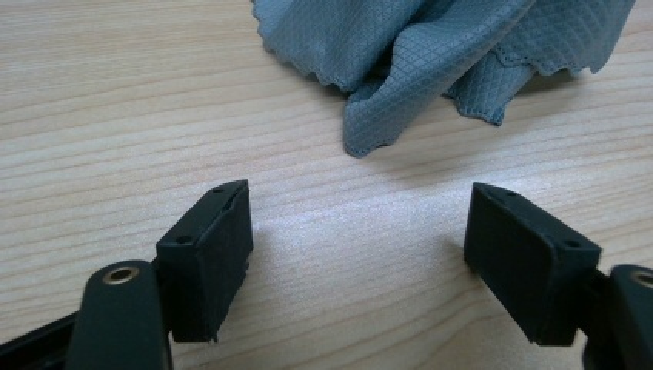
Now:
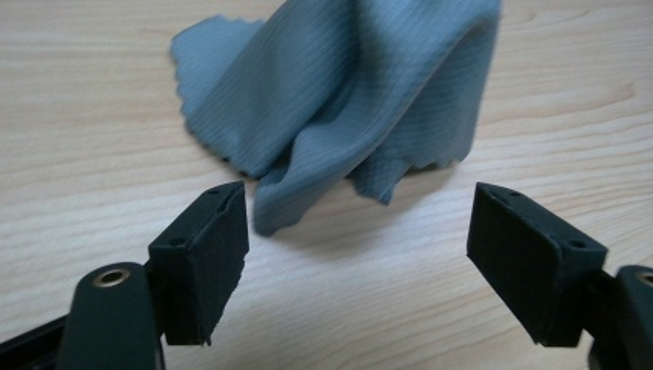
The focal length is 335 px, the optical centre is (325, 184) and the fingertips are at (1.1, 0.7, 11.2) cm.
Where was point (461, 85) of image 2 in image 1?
out of view
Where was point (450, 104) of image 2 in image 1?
out of view
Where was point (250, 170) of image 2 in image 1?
[340, 82]
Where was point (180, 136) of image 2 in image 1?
[260, 56]
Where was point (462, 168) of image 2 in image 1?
[591, 87]
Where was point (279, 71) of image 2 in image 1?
out of view
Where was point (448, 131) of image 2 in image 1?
[594, 21]
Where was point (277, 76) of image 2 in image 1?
out of view
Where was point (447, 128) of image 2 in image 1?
[593, 17]
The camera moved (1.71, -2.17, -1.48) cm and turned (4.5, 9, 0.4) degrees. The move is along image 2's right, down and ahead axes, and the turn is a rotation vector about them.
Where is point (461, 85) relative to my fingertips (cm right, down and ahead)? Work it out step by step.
Match in image 1: out of view, so can't triangulate
Estimated depth ≈ 12.8 cm
Right of the camera = (x − centre x) × depth / focal length = (461 − 325) × 12.8 / 335 = 5.2 cm
Down from the camera = (y − centre y) × depth / focal length = (85 − 184) × 12.8 / 335 = -3.8 cm
From the fingertips = (right, down, depth) − fingertips = (5.2, -3.8, 12.8) − (1.1, 0.7, 11.2) = (4.1, -4.5, 1.6) cm
Would closing now pinch that exact spot? no
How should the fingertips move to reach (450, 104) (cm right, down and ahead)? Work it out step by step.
Match in image 1: out of view, so can't triangulate
Estimated depth ≈ 13.3 cm
Right of the camera = (x − centre x) × depth / focal length = (450 − 325) × 13.3 / 335 = 5.0 cm
Down from the camera = (y − centre y) × depth / focal length = (104 − 184) × 13.3 / 335 = -3.2 cm
From the fingertips = (right, down, depth) − fingertips = (5.0, -3.2, 13.3) − (1.1, 0.7, 11.2) = (3.9, -3.9, 2.1) cm
Would closing now pinch that exact spot? no
